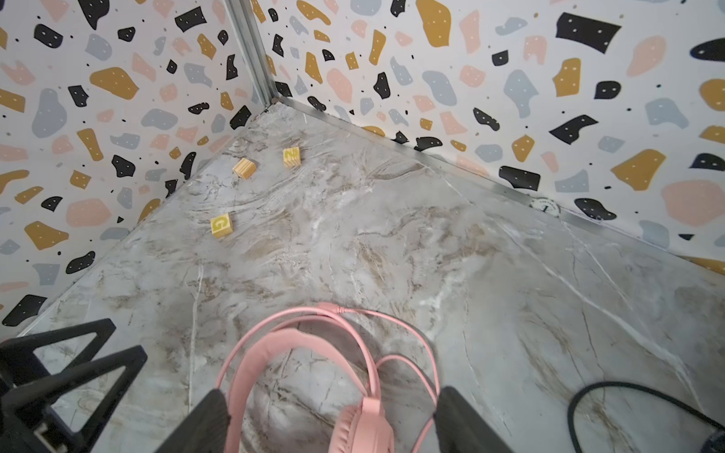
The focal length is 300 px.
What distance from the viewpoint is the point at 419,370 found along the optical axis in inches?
13.72

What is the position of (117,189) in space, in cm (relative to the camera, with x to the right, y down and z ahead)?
(-43.6, -6.2, 49.5)

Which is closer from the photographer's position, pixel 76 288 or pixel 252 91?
pixel 76 288

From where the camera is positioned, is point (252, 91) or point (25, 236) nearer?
point (25, 236)

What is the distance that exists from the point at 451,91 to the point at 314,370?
39.8 centimetres

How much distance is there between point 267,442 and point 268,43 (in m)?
0.622

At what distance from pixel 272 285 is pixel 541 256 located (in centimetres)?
35.9

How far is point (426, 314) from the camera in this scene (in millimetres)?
383

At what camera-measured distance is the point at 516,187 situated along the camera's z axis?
0.500 meters

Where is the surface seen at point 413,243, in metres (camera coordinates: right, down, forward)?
(0.069, 0.023, 0.436)

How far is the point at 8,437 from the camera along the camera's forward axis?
163mm

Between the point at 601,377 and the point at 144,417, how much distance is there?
0.512m

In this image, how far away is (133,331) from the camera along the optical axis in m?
0.388

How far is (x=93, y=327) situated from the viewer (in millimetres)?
271

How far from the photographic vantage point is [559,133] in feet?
1.346

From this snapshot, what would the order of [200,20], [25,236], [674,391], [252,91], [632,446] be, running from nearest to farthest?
[632,446]
[674,391]
[25,236]
[200,20]
[252,91]

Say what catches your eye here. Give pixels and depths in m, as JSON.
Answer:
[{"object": "headband", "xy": [281, 342], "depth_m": 0.350}]

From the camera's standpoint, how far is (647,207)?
0.414 meters
